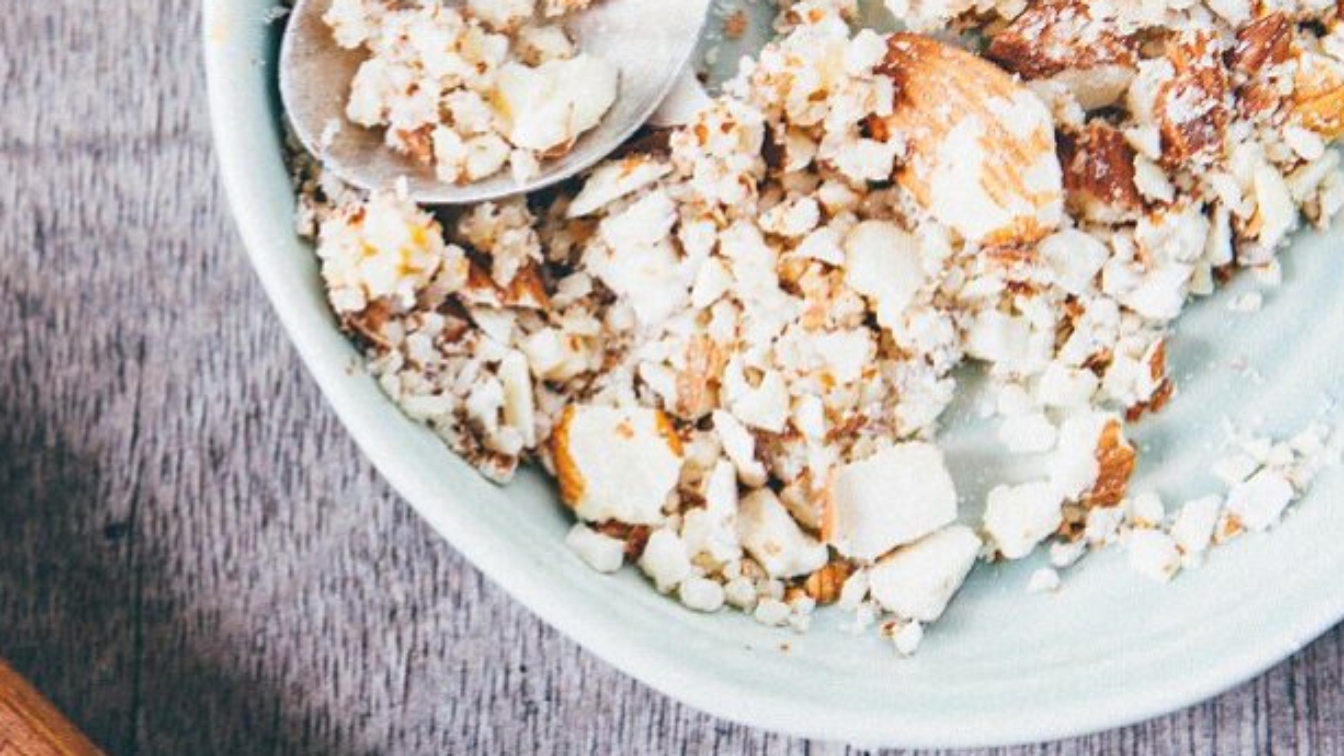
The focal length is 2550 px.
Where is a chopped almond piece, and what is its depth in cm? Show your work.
Location: (974, 143)
Edge pixels: (897, 36), (1038, 237)
Span in pixels = √((1038 − 897)² + (237 − 36)²) = 246 px
Physical span ≈ 2.2 cm
Depth = focal length × physical span / span in pixels = 2550 × 2.2 / 246 = 22.8 cm
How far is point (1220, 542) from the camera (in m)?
0.241
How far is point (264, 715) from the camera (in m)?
0.259
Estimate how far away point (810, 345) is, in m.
0.231
